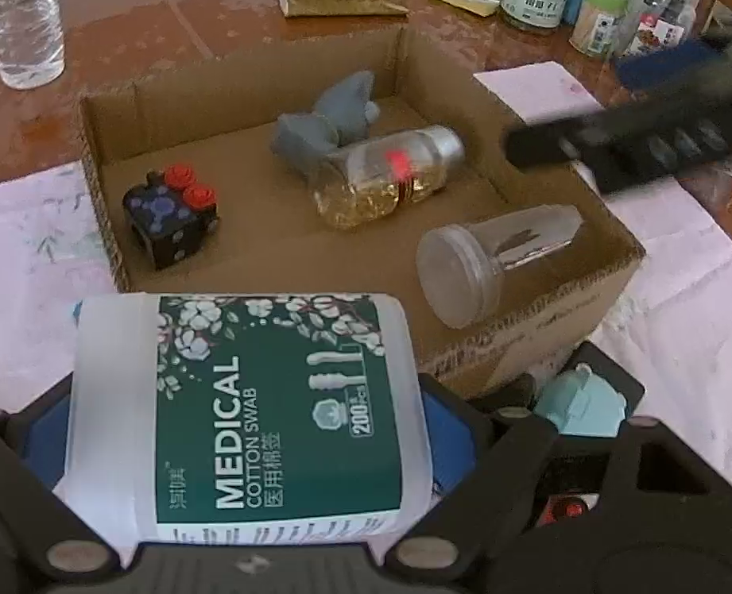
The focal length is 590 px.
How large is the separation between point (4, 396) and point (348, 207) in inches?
8.51

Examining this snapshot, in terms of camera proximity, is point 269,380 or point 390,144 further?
point 390,144

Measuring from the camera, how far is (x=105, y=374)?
0.121m

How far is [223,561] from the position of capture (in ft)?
0.197

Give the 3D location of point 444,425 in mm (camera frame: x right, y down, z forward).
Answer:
(17, 27, 123)

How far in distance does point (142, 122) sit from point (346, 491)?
0.313 meters

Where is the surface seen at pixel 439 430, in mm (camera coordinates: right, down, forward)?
(16, 29, 125)

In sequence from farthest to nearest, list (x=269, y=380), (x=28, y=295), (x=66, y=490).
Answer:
(x=28, y=295) → (x=269, y=380) → (x=66, y=490)

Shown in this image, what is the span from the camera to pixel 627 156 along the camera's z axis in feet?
0.483

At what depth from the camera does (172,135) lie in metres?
0.373

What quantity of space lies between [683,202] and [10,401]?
0.506m

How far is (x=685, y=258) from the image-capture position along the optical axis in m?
0.406

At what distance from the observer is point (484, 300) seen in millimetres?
279

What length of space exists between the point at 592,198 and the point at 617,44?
1.201 feet

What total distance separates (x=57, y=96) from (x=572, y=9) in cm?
54.8

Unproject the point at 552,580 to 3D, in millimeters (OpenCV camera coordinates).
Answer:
(22, 32, 59)

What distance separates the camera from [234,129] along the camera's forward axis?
397mm

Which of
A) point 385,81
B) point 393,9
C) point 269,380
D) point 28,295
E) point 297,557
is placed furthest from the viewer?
point 393,9

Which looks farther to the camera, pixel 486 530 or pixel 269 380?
pixel 269 380

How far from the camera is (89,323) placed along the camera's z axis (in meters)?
0.127

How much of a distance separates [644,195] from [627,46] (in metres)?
0.223

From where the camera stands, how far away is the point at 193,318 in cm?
13.3

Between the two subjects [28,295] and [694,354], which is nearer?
[28,295]
